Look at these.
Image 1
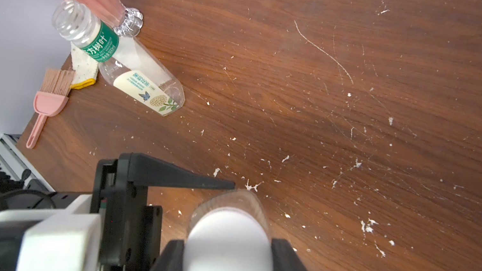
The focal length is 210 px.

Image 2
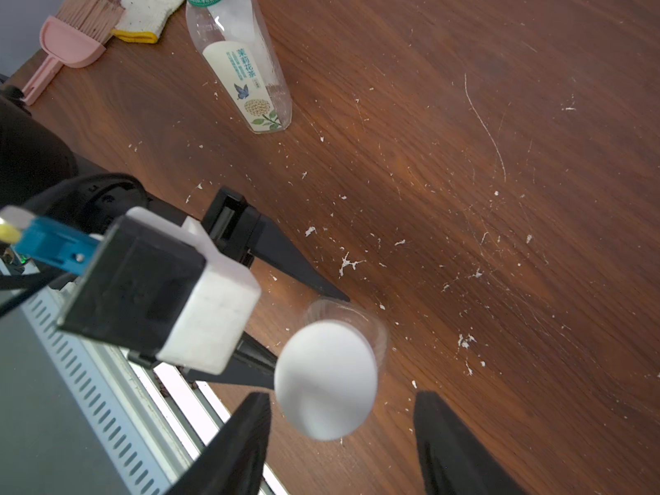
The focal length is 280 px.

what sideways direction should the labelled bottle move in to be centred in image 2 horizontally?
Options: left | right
right
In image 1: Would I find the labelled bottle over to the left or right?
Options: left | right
left
